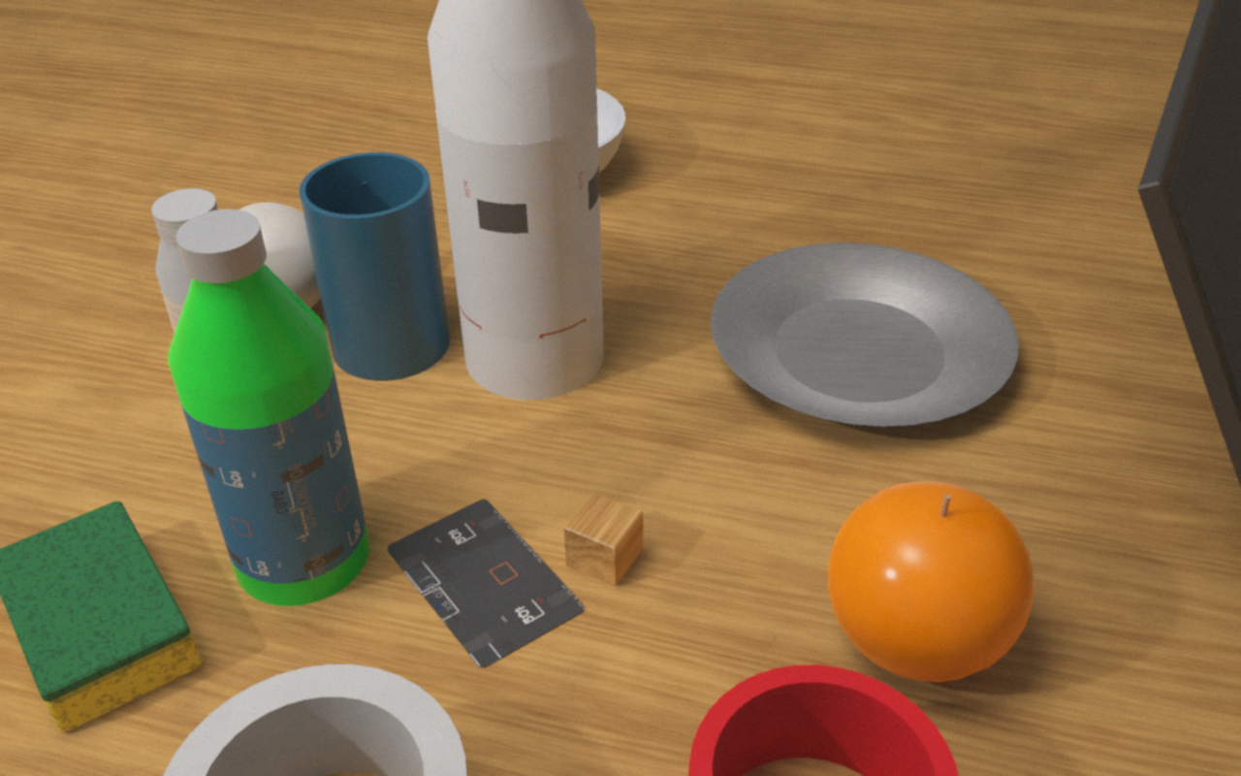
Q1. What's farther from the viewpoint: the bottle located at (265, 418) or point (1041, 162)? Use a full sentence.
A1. Comparing the bottle located at (265, 418) with point (1041, 162), the object at greater depth is point (1041, 162).

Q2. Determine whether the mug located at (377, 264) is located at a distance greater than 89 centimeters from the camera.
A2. nope

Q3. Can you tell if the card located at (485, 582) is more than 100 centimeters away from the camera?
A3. nope

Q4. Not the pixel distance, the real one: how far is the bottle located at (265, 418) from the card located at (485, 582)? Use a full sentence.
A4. The actual distance between the bottle located at (265, 418) and the card located at (485, 582) is close to 13.1 centimeters.

